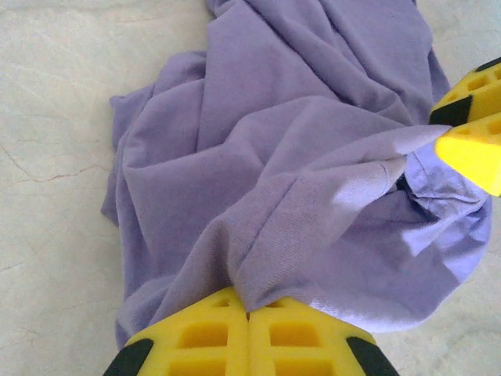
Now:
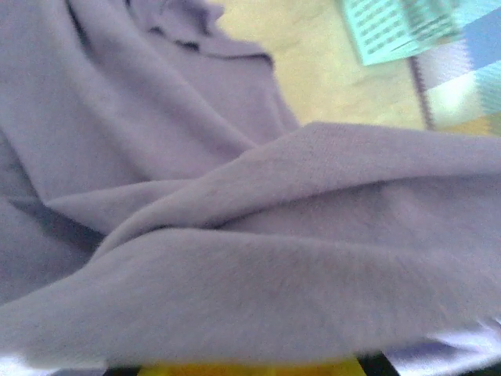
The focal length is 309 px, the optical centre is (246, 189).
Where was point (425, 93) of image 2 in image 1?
out of view
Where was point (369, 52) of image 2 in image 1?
out of view
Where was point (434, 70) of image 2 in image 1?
out of view
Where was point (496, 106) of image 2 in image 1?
out of view
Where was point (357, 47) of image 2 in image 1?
out of view
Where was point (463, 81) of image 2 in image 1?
out of view
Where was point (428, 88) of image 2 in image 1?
out of view
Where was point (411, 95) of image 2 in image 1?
out of view
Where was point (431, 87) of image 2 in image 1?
out of view
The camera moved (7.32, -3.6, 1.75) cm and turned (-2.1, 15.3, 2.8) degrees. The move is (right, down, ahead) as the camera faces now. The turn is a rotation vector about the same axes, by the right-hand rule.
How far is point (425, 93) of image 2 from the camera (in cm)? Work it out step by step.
In image 1: out of view, so can't triangulate
Depth ≈ 65.5 cm
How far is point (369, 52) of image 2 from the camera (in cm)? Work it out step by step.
In image 1: out of view, so can't triangulate
Depth ≈ 47.3 cm
